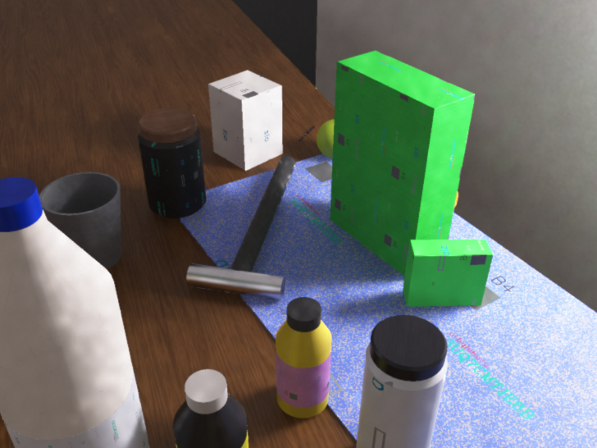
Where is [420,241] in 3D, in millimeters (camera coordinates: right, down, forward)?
(132, 19, 690)

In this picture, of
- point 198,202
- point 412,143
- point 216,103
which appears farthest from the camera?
point 216,103

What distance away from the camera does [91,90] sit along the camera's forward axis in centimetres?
118.3

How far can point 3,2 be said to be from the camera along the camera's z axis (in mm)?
1614

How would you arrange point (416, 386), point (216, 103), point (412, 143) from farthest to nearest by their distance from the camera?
point (216, 103) → point (412, 143) → point (416, 386)

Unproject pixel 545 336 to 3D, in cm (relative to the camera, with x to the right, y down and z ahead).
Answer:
(26.2, 12.0, 67.9)

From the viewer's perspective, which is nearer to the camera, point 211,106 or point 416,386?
point 416,386

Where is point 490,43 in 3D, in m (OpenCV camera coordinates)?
(0.371, -0.347, 1.232)

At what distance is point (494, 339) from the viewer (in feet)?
2.215

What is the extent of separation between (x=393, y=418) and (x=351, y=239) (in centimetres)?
36.0

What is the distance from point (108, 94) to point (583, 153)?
0.840 metres

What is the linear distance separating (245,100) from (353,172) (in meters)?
0.218

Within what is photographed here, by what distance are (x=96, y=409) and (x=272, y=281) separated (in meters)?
0.332

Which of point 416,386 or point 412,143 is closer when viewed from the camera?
point 416,386

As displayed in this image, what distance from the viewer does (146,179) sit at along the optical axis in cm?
82.5

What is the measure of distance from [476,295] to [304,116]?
509 mm

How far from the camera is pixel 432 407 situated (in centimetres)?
47.8

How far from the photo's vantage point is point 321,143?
0.953m

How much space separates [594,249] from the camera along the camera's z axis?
3.552ft

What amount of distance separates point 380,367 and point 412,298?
0.255 metres

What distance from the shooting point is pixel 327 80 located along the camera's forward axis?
2047mm

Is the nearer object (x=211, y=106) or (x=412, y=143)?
(x=412, y=143)

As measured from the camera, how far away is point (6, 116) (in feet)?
3.598
